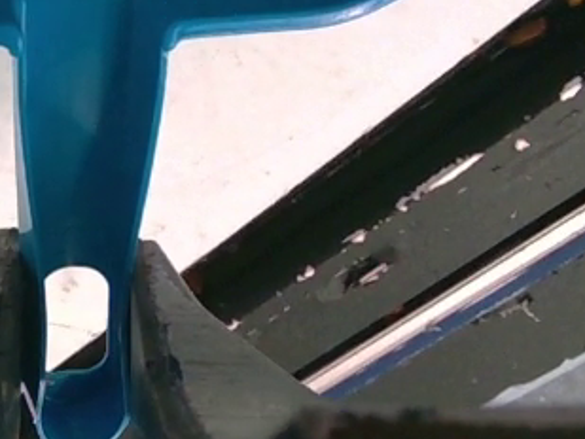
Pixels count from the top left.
Which is farther from the spot the photo was taken from, the handle at [84, 156] or the spot at [351, 263]? spot at [351, 263]
Which is farther from the spot the photo was taken from, the spot at [362, 271] or the spot at [46, 214]? spot at [362, 271]
Which is farther from the spot the photo was taken from, the spot at [241, 25] or the spot at [328, 97]? spot at [328, 97]
Which is farther from the spot the photo was taken from, the spot at [63, 241] or the spot at [184, 239]? spot at [184, 239]
Now find how far the handle at [84, 156] is from the spot at [63, 241]. Answer in meters. 0.014
need distance the spot at [328, 97] to the spot at [46, 214]
Answer in meters. 0.092
How far is the spot at [351, 263] located from the spot at [184, 239]? Answer in meters. 0.051
